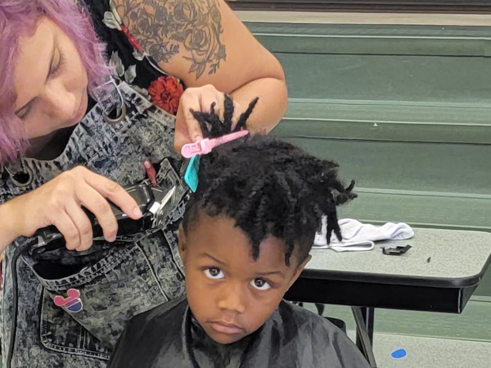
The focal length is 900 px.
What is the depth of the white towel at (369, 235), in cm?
177.8
